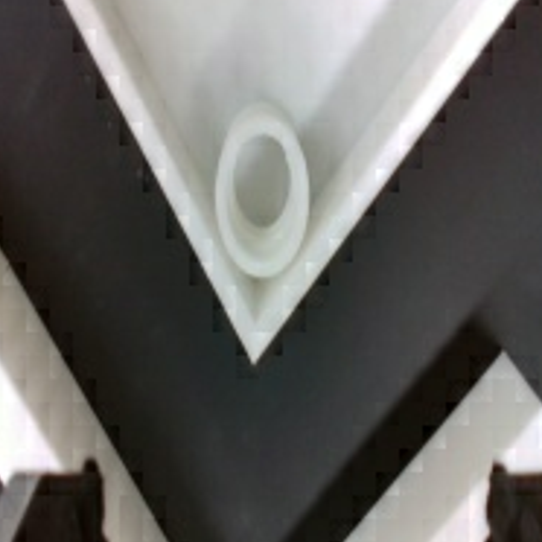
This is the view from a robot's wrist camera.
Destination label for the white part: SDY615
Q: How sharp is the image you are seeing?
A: Soft and blurry, with visible compression artifacts.
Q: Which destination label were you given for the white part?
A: SDY615
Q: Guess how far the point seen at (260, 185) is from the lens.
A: 0.184 meters, roughly.
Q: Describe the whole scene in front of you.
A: A white piece with raised edges points its corner towards the bottom of the view, with a round, hollow white part sitting inside that corner. It lies against a dark, plain surface. Pale angled areas and dark gripper-like tips show at the lower left and lower right.
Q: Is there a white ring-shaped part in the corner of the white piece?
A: Yes, there is.
